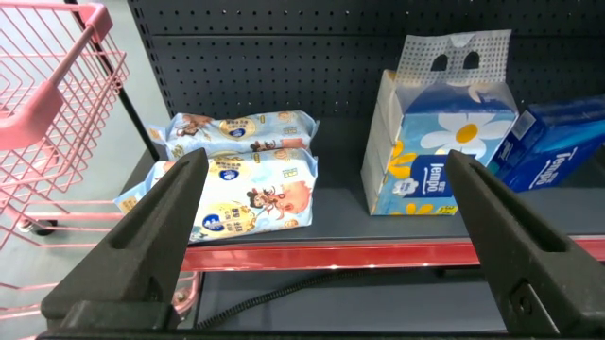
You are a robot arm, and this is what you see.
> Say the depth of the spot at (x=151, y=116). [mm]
Looks like 1308 millimetres.
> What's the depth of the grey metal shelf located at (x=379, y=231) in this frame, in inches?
18.3 inches.
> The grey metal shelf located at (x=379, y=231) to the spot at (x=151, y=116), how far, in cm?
Around 117.7 centimetres.
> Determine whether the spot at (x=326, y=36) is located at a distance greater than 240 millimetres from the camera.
yes
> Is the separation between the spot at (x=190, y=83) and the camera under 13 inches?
no
